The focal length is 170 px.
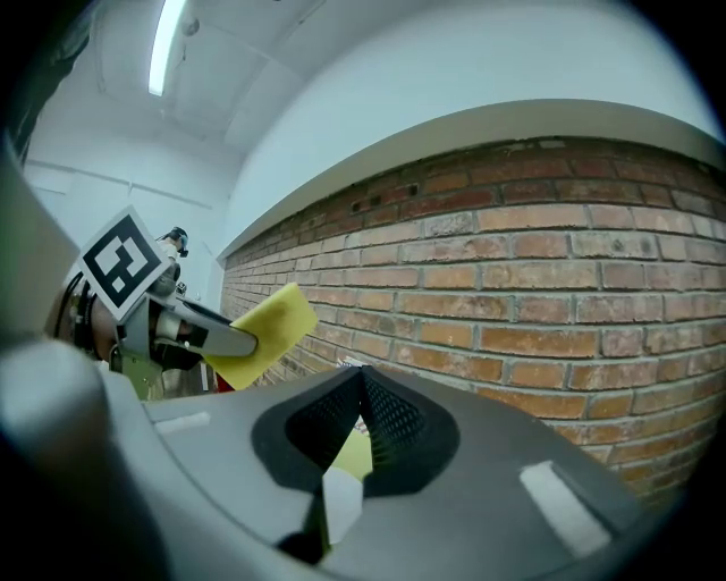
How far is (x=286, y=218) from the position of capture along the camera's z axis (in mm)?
836

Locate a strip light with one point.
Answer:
[162,45]

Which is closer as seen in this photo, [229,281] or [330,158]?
[330,158]

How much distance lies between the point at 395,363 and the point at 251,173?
1817 mm

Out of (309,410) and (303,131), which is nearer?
(309,410)

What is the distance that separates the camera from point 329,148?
0.43 metres

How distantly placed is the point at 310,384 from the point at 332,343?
17.55 inches

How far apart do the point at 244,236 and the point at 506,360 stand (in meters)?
1.42

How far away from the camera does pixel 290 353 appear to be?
25.42 inches

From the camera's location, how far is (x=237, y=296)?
4.211 feet

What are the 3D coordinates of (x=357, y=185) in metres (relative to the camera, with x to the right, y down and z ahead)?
(-0.016, -0.342, 0.529)

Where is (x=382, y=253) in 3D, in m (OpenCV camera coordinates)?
(0.052, -0.087, 0.439)

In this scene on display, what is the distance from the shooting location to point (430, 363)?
328 millimetres

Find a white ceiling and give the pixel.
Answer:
[272,34]

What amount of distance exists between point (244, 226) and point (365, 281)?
0.95 meters

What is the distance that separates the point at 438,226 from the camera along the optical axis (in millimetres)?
355

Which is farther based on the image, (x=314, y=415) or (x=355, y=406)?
(x=355, y=406)

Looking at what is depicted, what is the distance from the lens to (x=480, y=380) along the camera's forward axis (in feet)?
0.87

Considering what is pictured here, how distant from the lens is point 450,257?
0.33 metres
